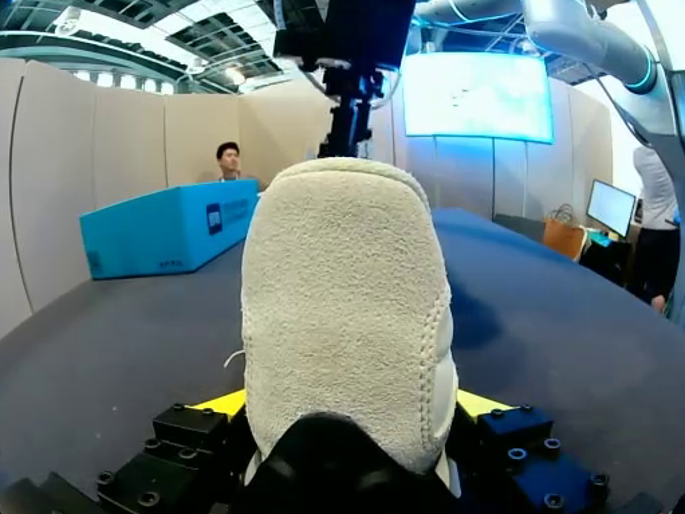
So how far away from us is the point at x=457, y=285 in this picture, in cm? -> 30.6 cm
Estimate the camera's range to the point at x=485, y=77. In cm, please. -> 147.1 cm
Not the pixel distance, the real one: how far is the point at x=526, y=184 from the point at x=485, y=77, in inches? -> 35.6 in
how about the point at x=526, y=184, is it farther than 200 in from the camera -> no
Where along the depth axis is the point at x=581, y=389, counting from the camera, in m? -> 0.121 m
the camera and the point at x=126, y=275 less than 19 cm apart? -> no
